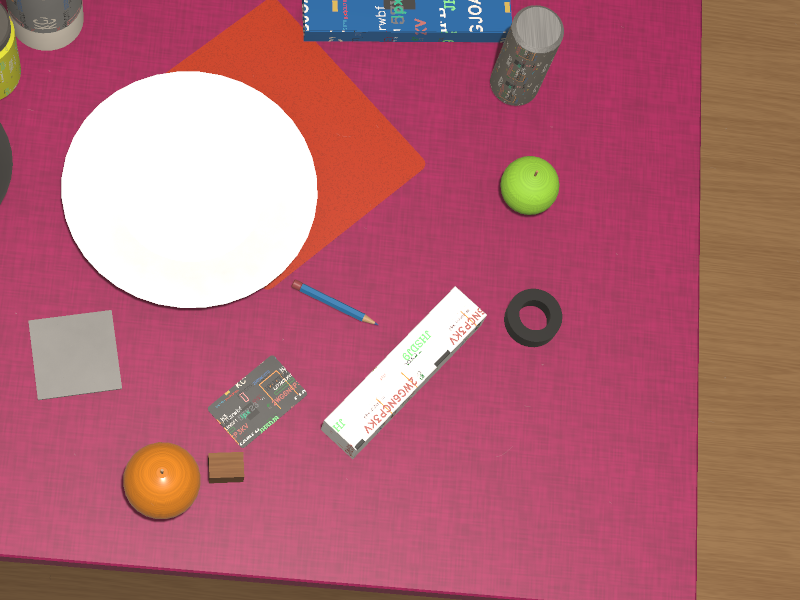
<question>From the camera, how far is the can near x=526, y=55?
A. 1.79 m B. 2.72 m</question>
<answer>A</answer>
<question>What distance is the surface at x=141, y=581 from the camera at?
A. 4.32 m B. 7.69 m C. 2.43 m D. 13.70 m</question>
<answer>C</answer>
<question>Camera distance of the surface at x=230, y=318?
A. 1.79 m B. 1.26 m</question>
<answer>A</answer>
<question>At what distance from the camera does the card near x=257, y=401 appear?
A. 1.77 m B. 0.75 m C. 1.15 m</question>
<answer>A</answer>
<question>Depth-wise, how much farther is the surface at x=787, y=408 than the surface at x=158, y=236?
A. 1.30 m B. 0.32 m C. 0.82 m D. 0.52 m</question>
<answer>C</answer>
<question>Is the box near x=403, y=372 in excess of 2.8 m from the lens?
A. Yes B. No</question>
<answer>B</answer>
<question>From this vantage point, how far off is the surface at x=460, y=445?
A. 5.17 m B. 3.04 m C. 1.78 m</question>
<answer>C</answer>
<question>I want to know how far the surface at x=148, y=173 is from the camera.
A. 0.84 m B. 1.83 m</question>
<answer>B</answer>
